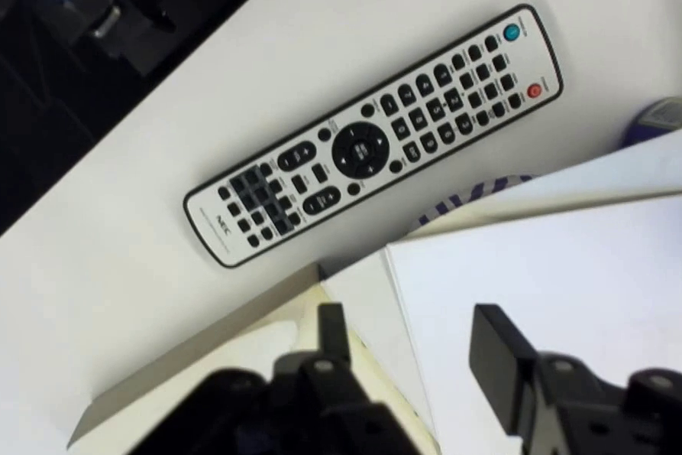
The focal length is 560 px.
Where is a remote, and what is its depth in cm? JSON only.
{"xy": [488, 79], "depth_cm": 29.2}
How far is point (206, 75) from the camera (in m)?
0.30
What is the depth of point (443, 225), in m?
0.28
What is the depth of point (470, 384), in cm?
30.7
